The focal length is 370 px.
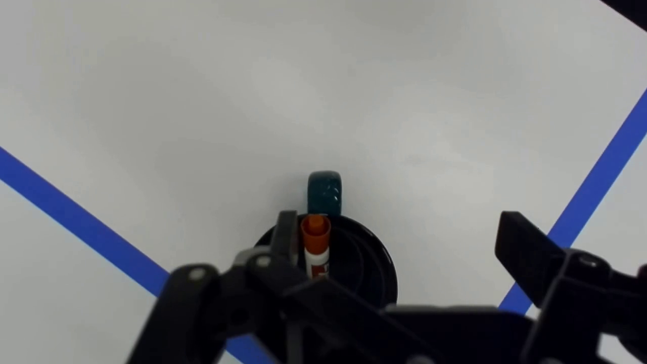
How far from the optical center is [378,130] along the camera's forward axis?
0.346 meters

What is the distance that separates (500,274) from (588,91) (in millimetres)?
191

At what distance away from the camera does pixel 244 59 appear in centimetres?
34.9

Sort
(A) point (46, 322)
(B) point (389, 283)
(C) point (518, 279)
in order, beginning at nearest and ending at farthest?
(C) point (518, 279) → (B) point (389, 283) → (A) point (46, 322)

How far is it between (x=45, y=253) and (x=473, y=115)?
41.4 cm

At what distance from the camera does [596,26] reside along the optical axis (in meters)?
0.351

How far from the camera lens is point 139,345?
0.270 ft

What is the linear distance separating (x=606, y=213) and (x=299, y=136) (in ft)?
0.961

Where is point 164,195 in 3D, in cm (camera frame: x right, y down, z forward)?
(-14.9, 1.1, 34.2)

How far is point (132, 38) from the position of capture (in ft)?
1.146

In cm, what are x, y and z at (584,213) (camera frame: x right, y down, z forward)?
(24.0, 2.8, 34.4)

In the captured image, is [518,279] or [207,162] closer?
[518,279]

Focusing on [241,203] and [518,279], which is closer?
[518,279]

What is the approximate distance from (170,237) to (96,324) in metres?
0.102

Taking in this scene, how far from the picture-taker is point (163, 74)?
348 millimetres

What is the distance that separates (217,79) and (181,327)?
0.985 ft

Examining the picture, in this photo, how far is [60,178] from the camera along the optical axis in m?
0.342

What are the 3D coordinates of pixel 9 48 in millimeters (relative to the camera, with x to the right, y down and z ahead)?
(-296, -127, 348)

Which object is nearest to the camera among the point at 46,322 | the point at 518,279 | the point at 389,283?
the point at 518,279

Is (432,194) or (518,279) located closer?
(518,279)

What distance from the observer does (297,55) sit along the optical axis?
1.146 ft

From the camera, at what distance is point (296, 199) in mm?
343
